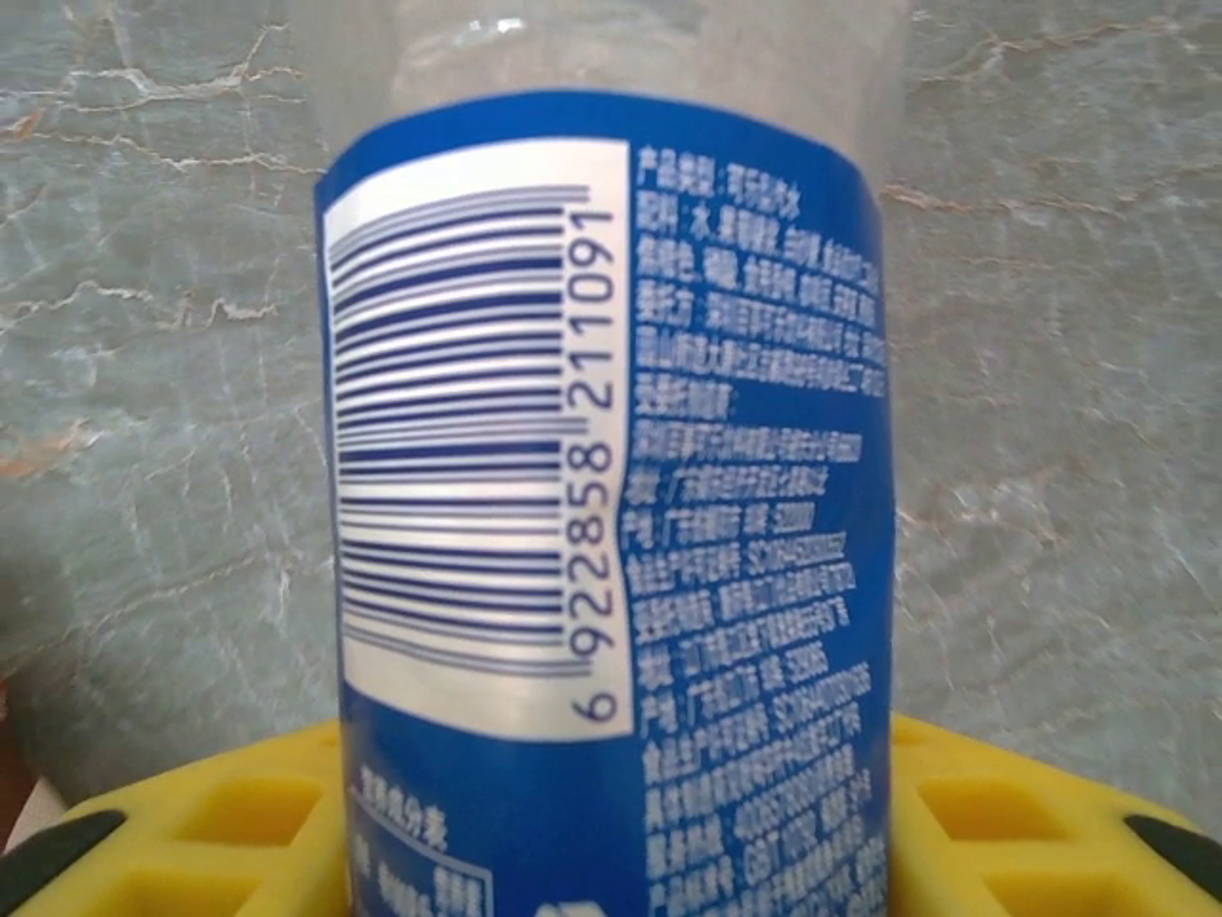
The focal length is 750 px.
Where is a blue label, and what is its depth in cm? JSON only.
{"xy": [604, 339], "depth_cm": 5.4}
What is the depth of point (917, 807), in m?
0.065
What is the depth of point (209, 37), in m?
0.199
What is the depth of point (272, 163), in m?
0.197
